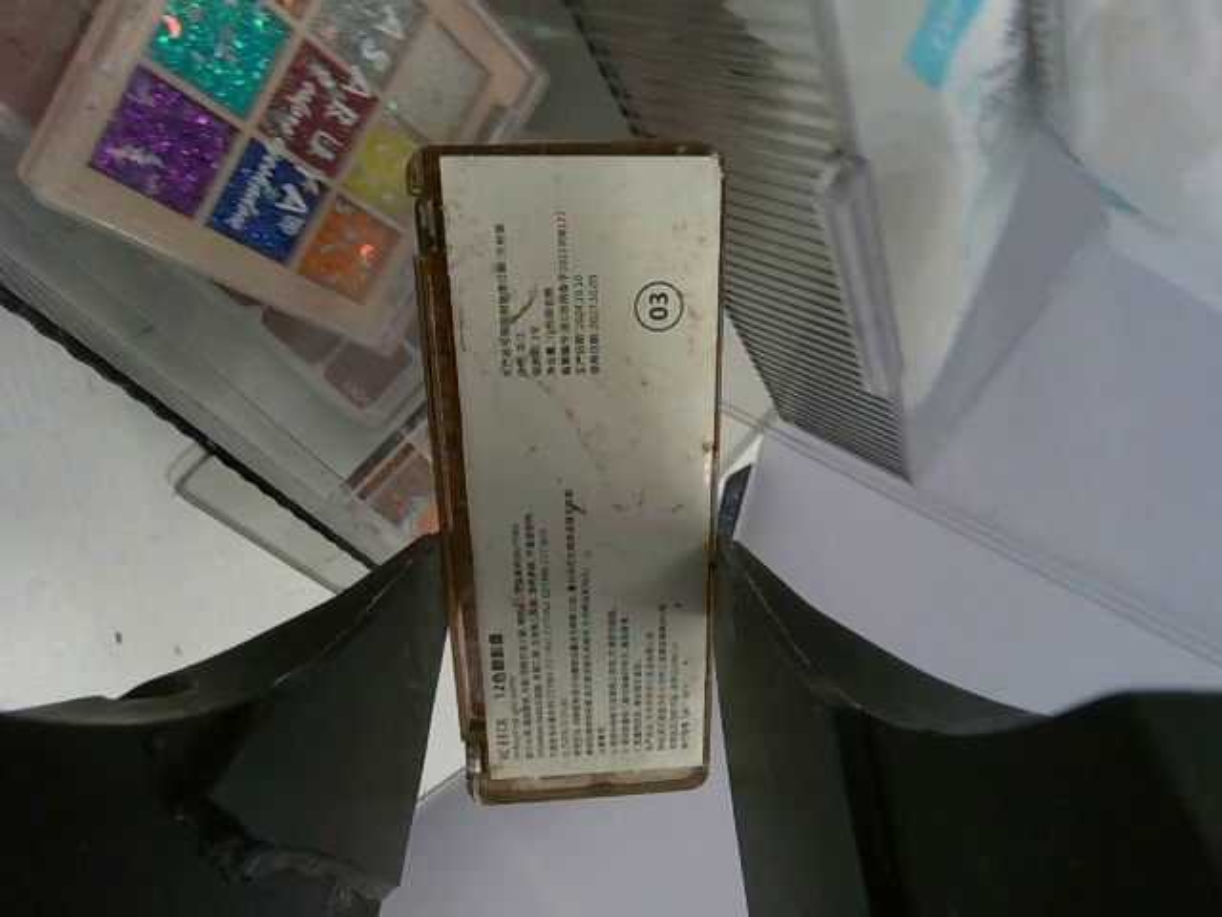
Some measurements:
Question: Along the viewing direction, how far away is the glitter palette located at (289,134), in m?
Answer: Roughly 0.132 metres

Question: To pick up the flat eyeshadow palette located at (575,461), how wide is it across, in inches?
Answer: Roughly 2.0 inches

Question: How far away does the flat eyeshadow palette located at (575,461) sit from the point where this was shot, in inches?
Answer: Roughly 5.2 inches

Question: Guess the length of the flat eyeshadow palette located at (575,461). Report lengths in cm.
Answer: Roughly 12.2 centimetres

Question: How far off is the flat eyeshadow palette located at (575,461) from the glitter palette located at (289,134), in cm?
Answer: Roughly 7.7 centimetres

